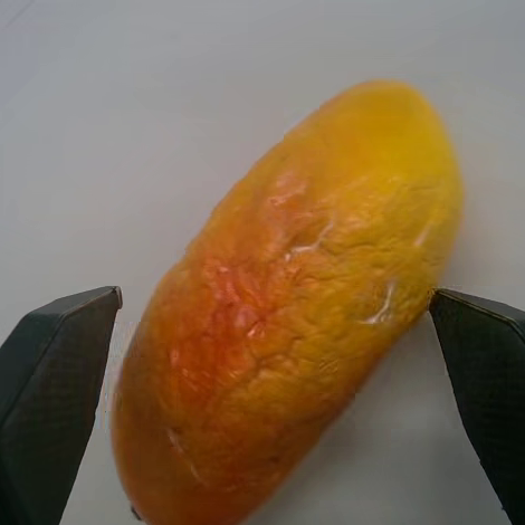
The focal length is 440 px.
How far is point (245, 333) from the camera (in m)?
0.075
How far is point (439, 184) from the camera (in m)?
0.083
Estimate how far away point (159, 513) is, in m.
0.081
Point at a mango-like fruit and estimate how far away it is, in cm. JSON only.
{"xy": [313, 265], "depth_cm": 7.6}
